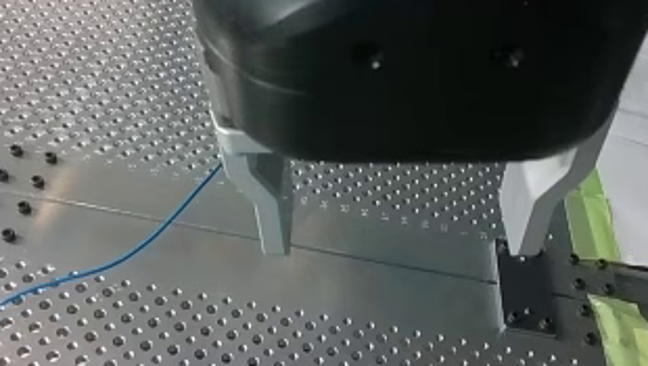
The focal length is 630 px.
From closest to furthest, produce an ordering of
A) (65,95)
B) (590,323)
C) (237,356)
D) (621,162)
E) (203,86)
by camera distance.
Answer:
(237,356) < (590,323) < (65,95) < (203,86) < (621,162)

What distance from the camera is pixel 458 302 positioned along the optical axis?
55.6cm

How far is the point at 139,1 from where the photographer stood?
774 mm

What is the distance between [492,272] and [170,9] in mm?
482

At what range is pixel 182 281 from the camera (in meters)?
0.520

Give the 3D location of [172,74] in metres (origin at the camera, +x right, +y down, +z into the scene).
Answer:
(-0.162, -0.116, 0.695)

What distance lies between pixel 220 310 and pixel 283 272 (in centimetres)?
6.6

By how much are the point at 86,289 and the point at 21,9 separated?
379 mm

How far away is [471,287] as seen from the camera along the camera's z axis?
570mm

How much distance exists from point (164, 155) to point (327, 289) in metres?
0.207

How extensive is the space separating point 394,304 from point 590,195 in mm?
290

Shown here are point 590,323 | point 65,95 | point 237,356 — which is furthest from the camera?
point 65,95

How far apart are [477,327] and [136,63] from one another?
1.461 feet

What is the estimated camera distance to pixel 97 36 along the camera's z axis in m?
0.715

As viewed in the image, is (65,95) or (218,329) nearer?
(218,329)

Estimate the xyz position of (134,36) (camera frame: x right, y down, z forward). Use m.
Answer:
(-0.210, -0.162, 0.728)

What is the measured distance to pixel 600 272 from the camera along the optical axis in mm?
613

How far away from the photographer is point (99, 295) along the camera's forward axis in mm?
497

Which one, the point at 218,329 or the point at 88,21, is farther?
the point at 88,21

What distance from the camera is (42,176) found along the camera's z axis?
0.568m

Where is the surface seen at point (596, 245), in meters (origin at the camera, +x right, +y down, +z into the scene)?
(0.278, 0.064, 0.637)

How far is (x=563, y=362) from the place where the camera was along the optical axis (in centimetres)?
53.3

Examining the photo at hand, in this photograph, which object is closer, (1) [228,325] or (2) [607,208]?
(1) [228,325]
